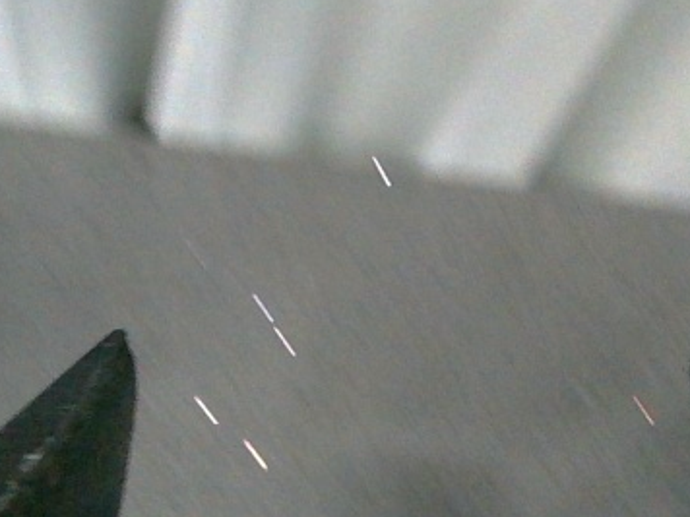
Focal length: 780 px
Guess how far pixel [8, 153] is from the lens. approximately 54.7 cm
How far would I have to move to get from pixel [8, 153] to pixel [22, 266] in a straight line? approximately 9.7 cm
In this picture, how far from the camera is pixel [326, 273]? approximately 54.8 cm
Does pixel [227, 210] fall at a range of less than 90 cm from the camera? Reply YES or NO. YES
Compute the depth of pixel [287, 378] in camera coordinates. approximately 49.8 cm
